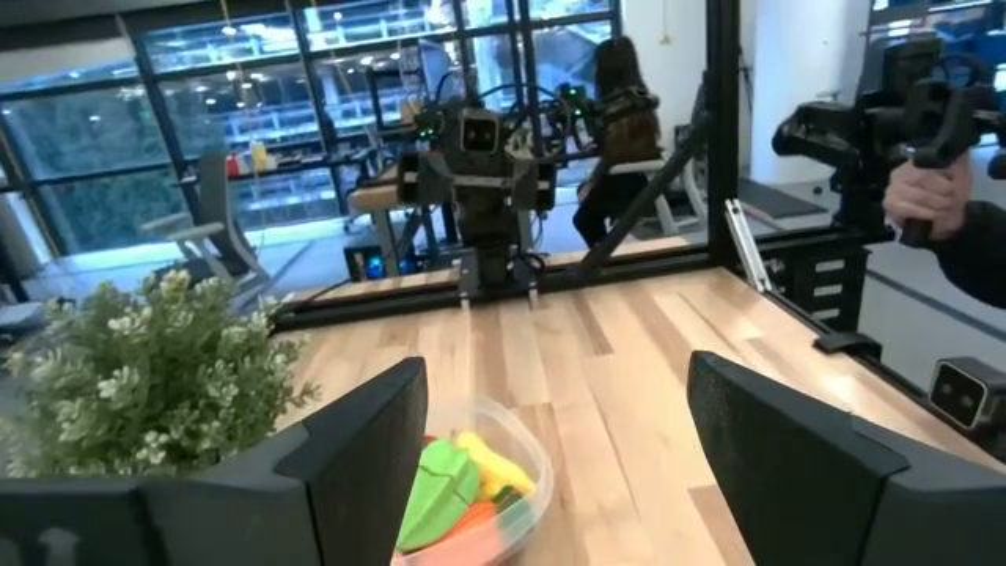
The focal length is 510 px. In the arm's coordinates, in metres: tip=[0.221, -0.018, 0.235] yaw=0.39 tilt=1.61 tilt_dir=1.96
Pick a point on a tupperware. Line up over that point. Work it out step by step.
Tupperware: pixel (470, 470)
Where the gripper would land: below the image
Error right in the image ≈ -0.059 m
Error up in the image ≈ 0.208 m
Image right, in the arm's axes = (cos(yaw), sin(yaw)) = (cos(0.39), sin(0.39)) = (0.925, 0.380)
Image up, in the arm's axes = (-sin(yaw), cos(yaw)) = (-0.380, 0.925)
Move = error right × image right + error up × image up = -0.059 × (0.925, 0.380) + 0.208 × (-0.380, 0.925) = (-0.134, 0.170) m
New position = tip + move = (0.221, -0.018) + (-0.134, 0.170) = (0.087, 0.152) m
Length of the move = √((-0.134)² + 0.170²) = 0.216 m
Lined up before moving (within 0.02 m)? 0.216 ≥ 0.02, so no
